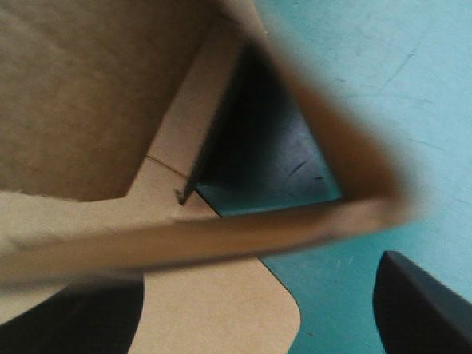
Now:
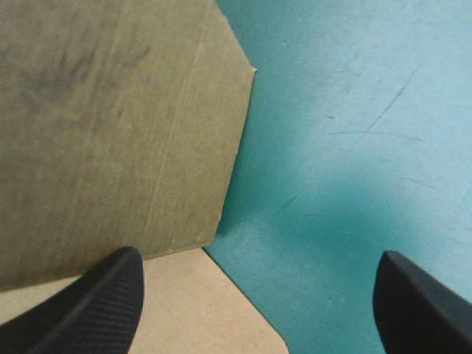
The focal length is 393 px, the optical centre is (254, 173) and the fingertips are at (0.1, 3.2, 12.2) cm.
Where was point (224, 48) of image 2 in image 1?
[244, 12]
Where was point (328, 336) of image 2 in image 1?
[336, 295]
